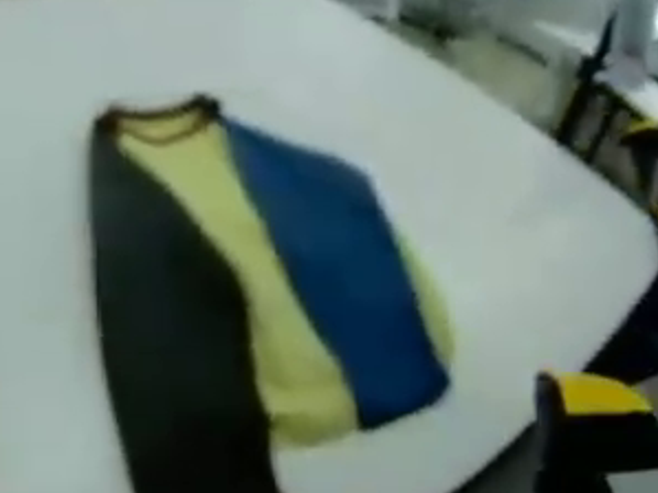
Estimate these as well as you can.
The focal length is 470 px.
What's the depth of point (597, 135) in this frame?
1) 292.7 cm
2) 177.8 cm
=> 2
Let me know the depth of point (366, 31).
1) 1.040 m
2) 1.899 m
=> 1
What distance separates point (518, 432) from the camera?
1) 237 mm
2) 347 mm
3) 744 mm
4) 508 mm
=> 2
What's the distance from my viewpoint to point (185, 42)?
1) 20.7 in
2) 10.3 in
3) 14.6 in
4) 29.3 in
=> 4
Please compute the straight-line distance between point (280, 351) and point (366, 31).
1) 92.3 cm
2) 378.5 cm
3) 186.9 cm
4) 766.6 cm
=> 1
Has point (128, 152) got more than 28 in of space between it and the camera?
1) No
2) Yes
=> 1
